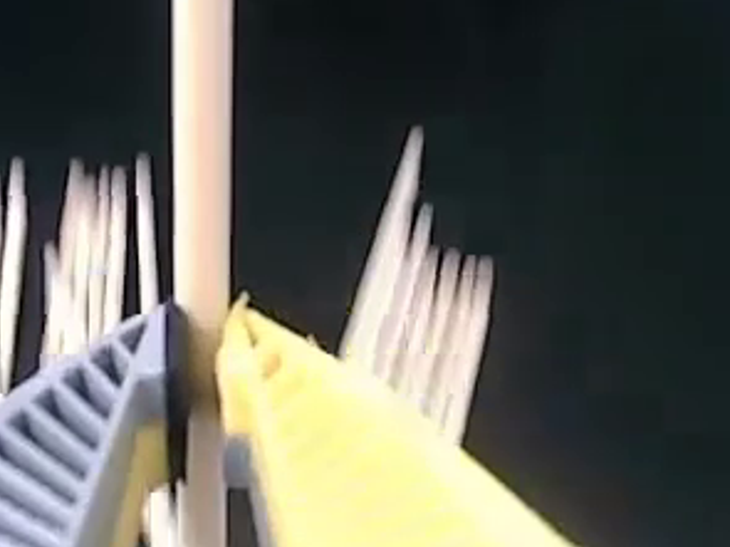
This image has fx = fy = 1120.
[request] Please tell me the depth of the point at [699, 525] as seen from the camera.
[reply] about 337 millimeters
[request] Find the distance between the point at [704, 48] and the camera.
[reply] about 444 millimeters
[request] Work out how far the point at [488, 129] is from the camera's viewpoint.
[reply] about 422 millimeters
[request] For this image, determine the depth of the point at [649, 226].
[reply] about 397 millimeters
